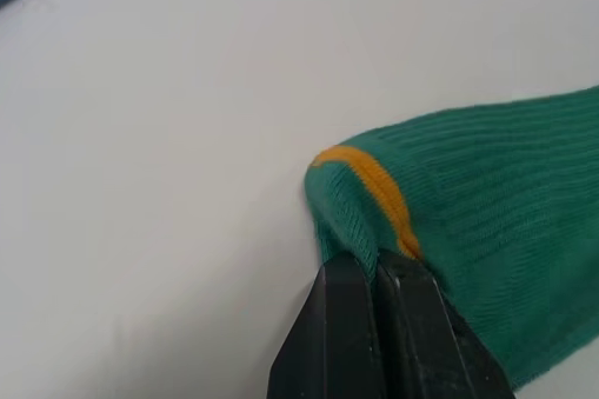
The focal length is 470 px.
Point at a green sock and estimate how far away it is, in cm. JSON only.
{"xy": [550, 211], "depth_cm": 11.5}
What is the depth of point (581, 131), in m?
0.13
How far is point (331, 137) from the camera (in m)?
0.11
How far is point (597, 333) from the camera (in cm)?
10.4
